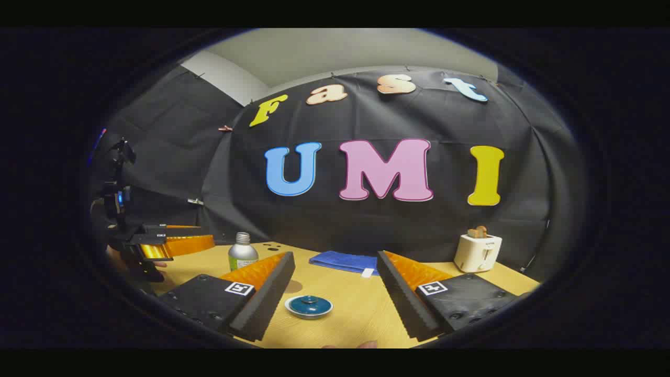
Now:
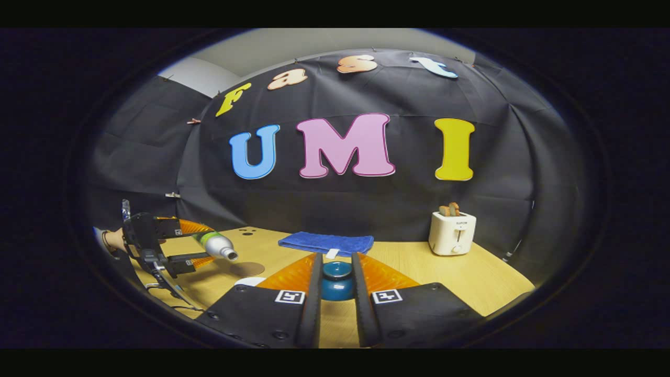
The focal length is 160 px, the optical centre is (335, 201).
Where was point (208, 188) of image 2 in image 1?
[233, 198]
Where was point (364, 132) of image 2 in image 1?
[406, 158]
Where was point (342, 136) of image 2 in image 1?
[385, 160]
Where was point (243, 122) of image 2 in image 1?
[280, 135]
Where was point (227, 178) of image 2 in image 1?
[257, 191]
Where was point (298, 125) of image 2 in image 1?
[341, 146]
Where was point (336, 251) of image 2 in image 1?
[371, 271]
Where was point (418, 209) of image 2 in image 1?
[448, 232]
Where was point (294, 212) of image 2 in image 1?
[329, 232]
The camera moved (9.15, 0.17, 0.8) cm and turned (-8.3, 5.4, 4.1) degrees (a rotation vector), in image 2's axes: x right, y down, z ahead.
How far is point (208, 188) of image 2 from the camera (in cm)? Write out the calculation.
Same point in image 1: (233, 198)
Lens distortion: too large to triangulate
Estimated depth ≈ 66.3 cm
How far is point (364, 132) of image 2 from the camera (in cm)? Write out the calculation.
Same point in image 1: (406, 158)
Lens distortion: too large to triangulate
Estimated depth ≈ 49.2 cm
